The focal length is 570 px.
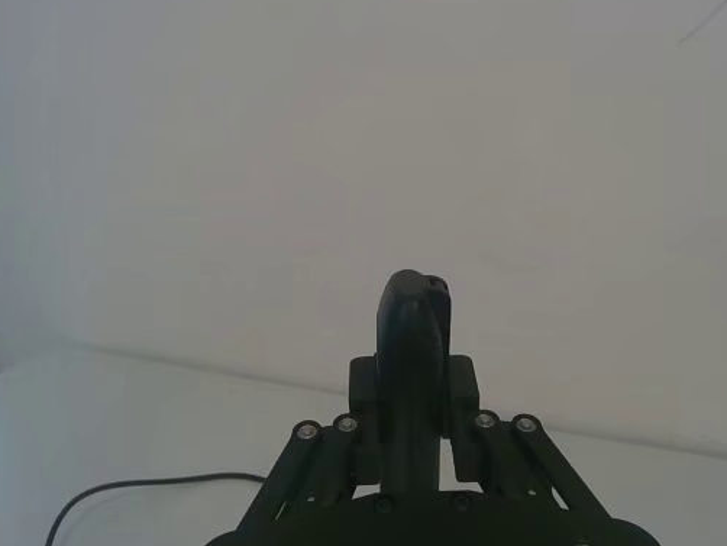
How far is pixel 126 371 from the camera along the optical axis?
0.692 m

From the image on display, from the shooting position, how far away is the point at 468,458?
14.7 cm

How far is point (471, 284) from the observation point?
49.6cm

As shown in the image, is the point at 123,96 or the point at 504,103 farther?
the point at 123,96

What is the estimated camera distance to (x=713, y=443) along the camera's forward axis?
1.540ft

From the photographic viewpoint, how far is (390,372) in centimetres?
15.1

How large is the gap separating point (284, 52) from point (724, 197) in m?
0.369

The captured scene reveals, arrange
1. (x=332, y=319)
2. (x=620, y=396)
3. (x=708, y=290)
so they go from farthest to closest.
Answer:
(x=332, y=319) > (x=620, y=396) > (x=708, y=290)

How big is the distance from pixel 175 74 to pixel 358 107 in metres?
0.196

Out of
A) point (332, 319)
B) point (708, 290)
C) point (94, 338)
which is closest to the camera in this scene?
point (708, 290)

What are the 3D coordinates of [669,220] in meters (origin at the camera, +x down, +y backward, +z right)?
(-0.039, -0.416, 0.229)

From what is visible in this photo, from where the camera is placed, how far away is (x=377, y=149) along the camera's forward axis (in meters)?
0.482

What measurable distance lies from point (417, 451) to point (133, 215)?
557mm

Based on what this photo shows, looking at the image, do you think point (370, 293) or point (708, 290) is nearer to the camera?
point (708, 290)

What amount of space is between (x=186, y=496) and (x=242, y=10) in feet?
1.385

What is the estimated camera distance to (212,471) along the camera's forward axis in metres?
0.516

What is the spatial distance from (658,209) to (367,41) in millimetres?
264

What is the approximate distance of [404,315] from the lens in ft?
0.481

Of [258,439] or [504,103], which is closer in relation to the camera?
[504,103]

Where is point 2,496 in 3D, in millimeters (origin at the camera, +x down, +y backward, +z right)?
(200, -523, -324)

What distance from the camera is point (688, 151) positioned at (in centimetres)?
39.4

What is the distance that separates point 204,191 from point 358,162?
6.83 inches

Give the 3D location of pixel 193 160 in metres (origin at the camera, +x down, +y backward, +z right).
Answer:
(-0.112, -0.566, -0.168)
